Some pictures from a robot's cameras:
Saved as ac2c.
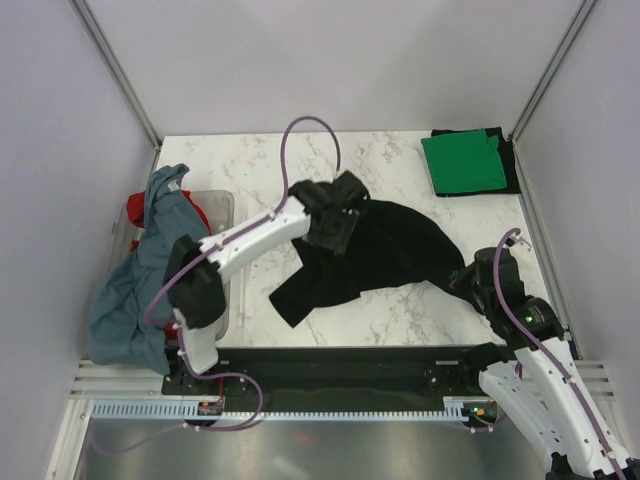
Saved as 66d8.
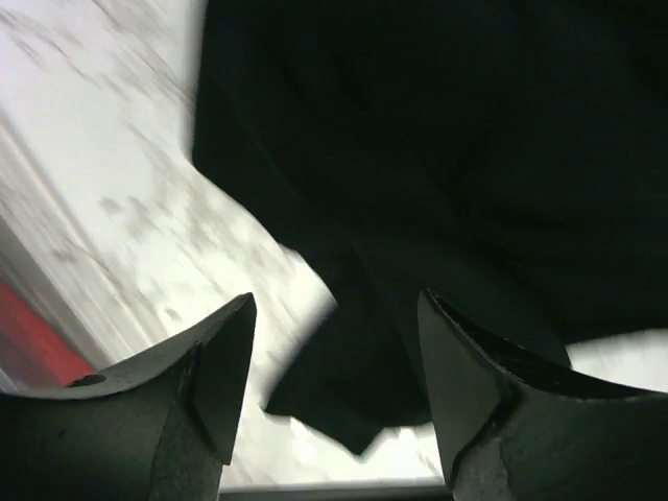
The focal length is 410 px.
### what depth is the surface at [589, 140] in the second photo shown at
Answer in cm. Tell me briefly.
21.2 cm or so.

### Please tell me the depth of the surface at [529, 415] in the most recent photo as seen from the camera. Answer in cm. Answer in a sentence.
It's 6.3 cm away.

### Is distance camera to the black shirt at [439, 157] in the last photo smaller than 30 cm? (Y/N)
Y.

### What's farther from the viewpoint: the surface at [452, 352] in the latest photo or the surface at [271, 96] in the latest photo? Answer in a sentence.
That would be the surface at [271, 96] in the latest photo.

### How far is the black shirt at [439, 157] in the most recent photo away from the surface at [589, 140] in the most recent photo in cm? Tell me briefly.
7.8 cm or so.

